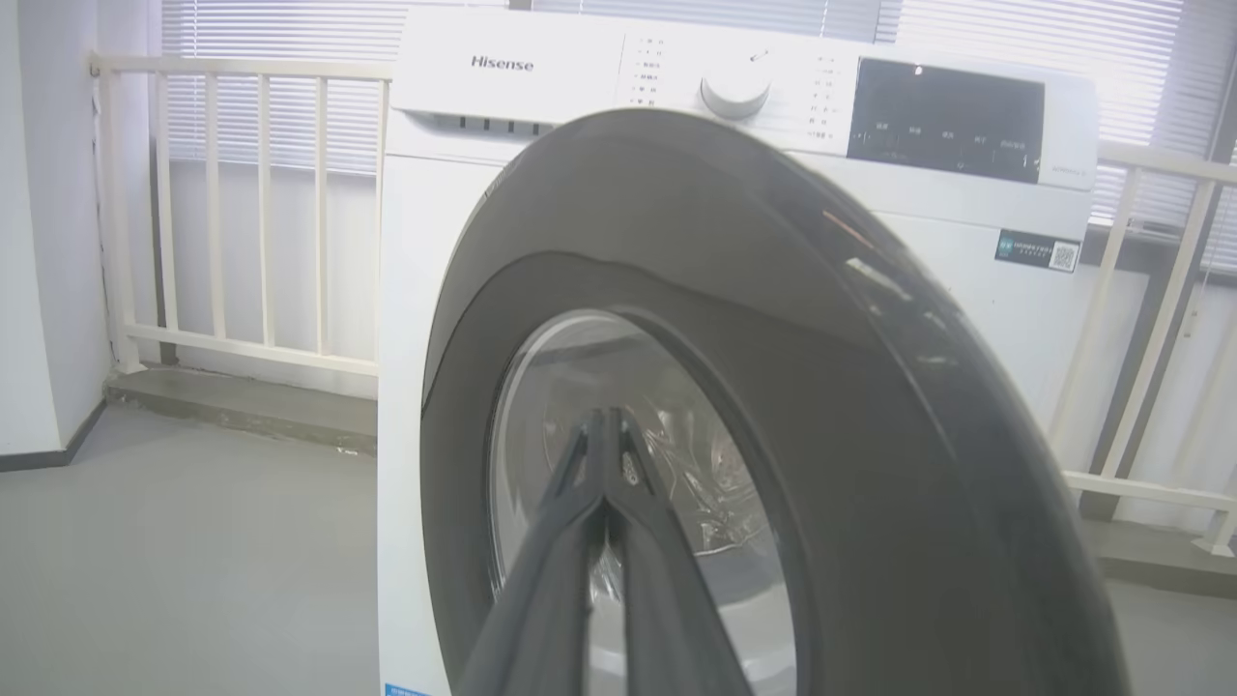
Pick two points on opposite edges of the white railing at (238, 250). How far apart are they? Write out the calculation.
True span ~ 77.5 cm
Endpoints: (237, 354), (241, 60)
Span in the image = sqrt((241 - 237)**2 + (354 - 60)**2) = 294 px
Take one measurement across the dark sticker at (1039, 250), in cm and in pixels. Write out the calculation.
True span ~ 6.4 cm
Endpoints: (998, 243), (1078, 257)
Span in the image = sqrt((1078 - 998)**2 + (257 - 243)**2) = 81 px
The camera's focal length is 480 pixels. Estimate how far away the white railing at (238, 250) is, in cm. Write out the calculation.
Depth = focal length * true span / span in the image = 480 * 77.5 / 294 = 126.5 cm
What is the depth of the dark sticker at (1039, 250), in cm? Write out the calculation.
Depth = focal length * true span / span in the image = 480 * 6.4 / 81 = 37.9 cm
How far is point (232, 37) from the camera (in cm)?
119.5
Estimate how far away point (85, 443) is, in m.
1.148
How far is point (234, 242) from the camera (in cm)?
129.4
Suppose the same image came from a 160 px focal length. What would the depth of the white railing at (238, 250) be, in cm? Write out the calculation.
Depth = focal length * true span / span in the image = 160 * 77.5 / 294 = 42.2 cm
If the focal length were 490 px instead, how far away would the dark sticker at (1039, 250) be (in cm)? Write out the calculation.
Depth = focal length * true span / span in the image = 490 * 6.4 / 81 = 38.7 cm
